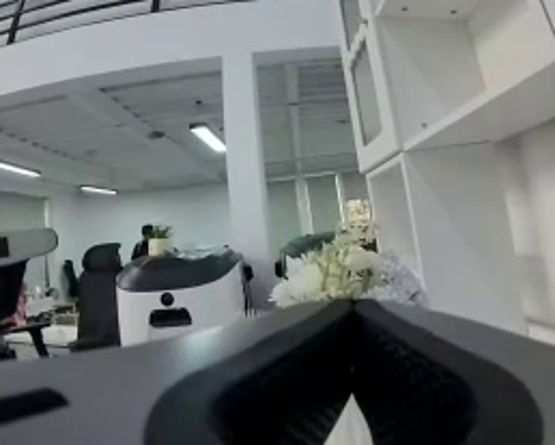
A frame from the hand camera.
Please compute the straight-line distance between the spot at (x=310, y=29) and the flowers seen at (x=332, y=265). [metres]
2.13 metres
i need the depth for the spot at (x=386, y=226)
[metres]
0.84 metres
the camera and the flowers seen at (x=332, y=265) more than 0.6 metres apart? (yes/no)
no
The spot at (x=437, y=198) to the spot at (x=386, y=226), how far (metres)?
0.27 metres
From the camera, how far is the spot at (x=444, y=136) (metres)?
0.49 metres
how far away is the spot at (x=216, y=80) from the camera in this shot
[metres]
2.81 metres
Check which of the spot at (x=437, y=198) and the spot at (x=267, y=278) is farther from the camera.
the spot at (x=267, y=278)
